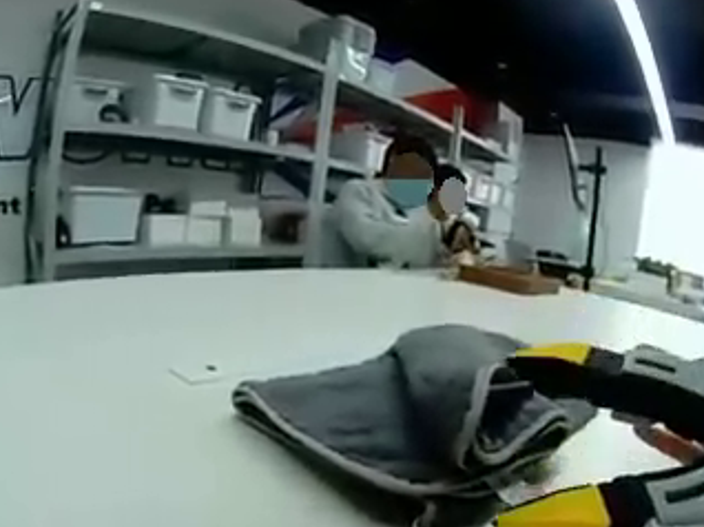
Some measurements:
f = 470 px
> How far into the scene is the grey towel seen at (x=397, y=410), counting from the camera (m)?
0.289 m.
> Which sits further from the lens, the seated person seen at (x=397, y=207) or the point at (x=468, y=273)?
The seated person seen at (x=397, y=207) is the more distant one.
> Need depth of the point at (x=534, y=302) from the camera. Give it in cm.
Looks like 123.2 cm.
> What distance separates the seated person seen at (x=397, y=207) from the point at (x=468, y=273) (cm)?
The distance is about 52.3 cm.
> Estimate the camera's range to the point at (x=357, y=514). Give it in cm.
Estimated at 21.9 cm.
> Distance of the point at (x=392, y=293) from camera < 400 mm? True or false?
false
